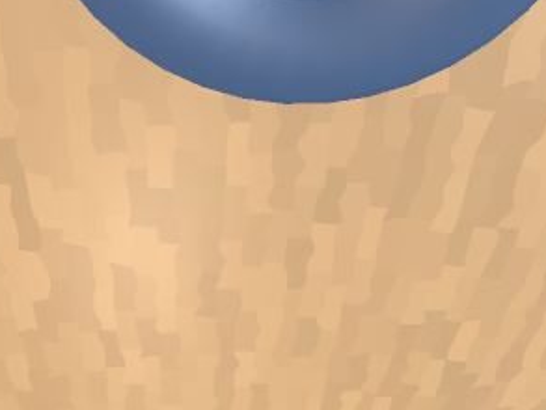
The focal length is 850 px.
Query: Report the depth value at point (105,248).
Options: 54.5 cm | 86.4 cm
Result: 54.5 cm
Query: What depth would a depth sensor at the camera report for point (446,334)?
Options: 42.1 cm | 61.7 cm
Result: 61.7 cm
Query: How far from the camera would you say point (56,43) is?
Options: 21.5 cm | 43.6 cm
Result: 43.6 cm
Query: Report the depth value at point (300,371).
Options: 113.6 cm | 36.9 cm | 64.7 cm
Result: 64.7 cm
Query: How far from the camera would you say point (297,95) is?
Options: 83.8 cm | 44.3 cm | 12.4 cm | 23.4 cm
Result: 44.3 cm
